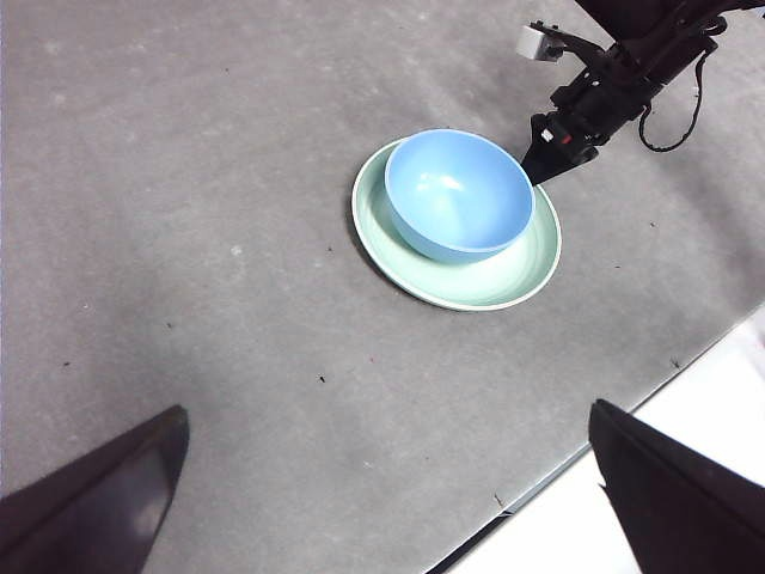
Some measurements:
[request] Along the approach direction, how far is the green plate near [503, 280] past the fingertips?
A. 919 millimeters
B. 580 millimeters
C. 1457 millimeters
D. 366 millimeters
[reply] D. 366 millimeters
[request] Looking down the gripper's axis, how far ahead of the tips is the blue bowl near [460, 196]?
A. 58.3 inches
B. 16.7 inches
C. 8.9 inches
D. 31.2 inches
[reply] B. 16.7 inches
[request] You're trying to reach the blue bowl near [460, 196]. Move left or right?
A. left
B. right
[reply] B. right
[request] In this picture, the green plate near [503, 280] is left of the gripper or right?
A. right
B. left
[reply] A. right
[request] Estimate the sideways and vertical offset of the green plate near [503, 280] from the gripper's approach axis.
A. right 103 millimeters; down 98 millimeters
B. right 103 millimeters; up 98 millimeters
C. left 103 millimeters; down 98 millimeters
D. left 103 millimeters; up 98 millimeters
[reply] A. right 103 millimeters; down 98 millimeters
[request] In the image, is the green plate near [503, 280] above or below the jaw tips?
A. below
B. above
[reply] B. above
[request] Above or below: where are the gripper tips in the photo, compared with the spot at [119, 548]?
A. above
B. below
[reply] A. above
